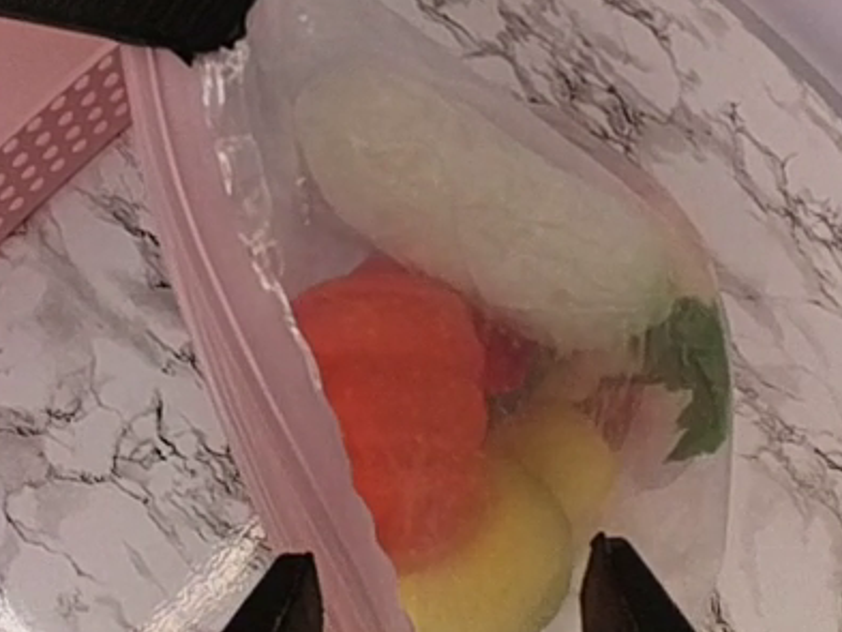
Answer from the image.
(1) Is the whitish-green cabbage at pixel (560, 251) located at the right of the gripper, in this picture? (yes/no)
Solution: Yes
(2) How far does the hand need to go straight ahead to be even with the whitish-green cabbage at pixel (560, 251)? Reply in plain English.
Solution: In the pointing direction, the distance still to close between the jaws and the whitish-green cabbage at pixel (560, 251) is 11 centimeters.
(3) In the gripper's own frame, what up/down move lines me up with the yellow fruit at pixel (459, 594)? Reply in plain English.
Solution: The up/down offset of the yellow fruit at pixel (459, 594) from the tool axis, in gripper coordinates, is 9 centimeters down.
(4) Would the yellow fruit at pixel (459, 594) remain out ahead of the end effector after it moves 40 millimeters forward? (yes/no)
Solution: Yes
